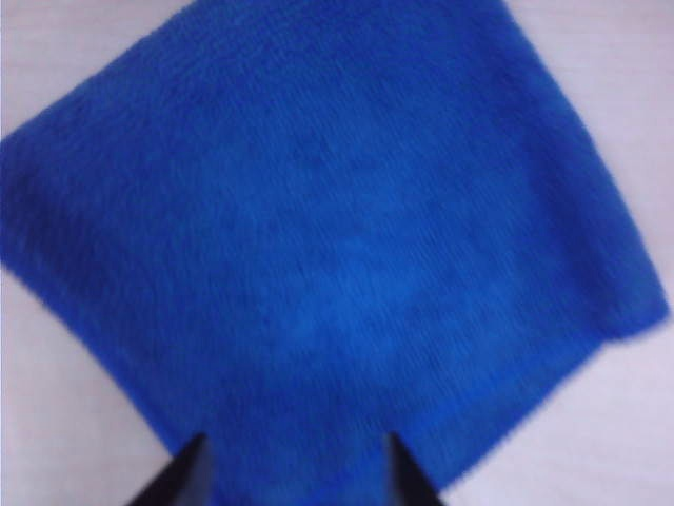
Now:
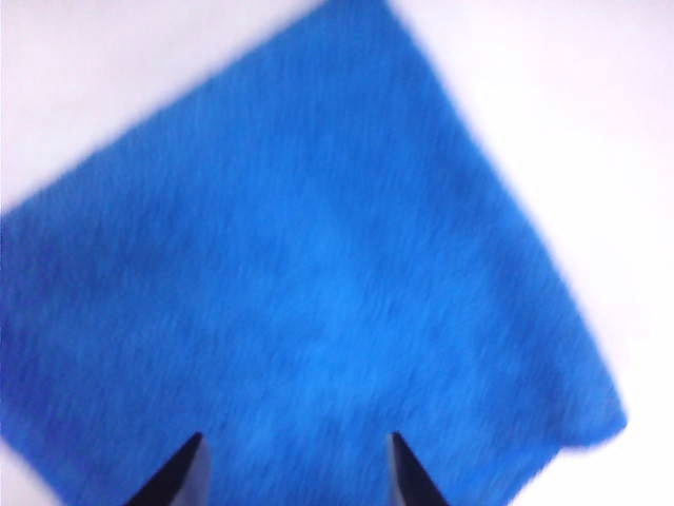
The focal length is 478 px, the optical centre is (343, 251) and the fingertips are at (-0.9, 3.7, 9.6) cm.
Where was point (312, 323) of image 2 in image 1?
[350, 222]
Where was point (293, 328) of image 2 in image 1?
[330, 226]
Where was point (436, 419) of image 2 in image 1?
[474, 316]
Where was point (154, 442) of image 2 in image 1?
[202, 331]
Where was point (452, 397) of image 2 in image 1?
[489, 296]
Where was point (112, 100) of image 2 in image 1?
out of view
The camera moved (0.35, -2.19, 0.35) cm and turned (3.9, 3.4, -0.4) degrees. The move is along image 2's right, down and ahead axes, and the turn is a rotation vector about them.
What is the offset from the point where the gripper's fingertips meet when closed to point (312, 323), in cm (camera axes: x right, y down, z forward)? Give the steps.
Same point in image 1: (350, 222)
Lens distortion: small
With the camera's turn undone = (350, 222) rotated by (-3.9, -3.4, 0.4) degrees = (322, 255)
Disparity in y = 255 - 323 = -68 px
Pixels from centre = 255 - 251 = 4 px
Depth = (focal length * move down - pixels from centre * move ahead) / disparity = (478 * (-2.19) - 4 * 0.35) / (-68) = (-1046.82 - 1.4) / (-68) = -1048.22 / (-68) = 15.4 cm
Right of the camera = (x - centre x) * depth / focal length = (312 - 343) * 15.4 / 478 = -1.0 cm
Down from the camera = (y - centre y) * depth / focal length = (323 - 251) * 15.4 / 478 = 2.3 cm
Offset = (right, down, depth) - fingertips = (-1.0, 2.3, 15.4) - (-0.9, 3.7, 9.6) = (-0.1, -1.4, 5.8) cm
Between the fingers? no
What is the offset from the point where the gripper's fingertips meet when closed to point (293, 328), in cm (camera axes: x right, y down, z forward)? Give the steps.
Same point in image 1: (330, 226)
Lens distortion: small
With the camera's turn undone = (330, 226) rotated by (-3.9, -3.4, 0.4) degrees = (302, 258)
Disparity in y = 258 - 328 = -70 px
Pixels from centre = 258 - 251 = 7 px
Depth = (focal length * move down - pixels from centre * move ahead) / disparity = (478 * (-2.19) - 7 * 0.35) / (-70) = (-1046.82 - 2.45) / (-70) = -1049.27 / (-70) = 15.0 cm
Right of the camera = (x - centre x) * depth / focal length = (293 - 343) * 15.0 / 478 = -1.6 cm
Down from the camera = (y - centre y) * depth / focal length = (328 - 251) * 15.0 / 478 = 2.4 cm
Offset = (right, down, depth) - fingertips = (-1.6, 2.4, 15.0) - (-0.9, 3.7, 9.6) = (-0.7, -1.3, 5.4) cm
Between the fingers? no
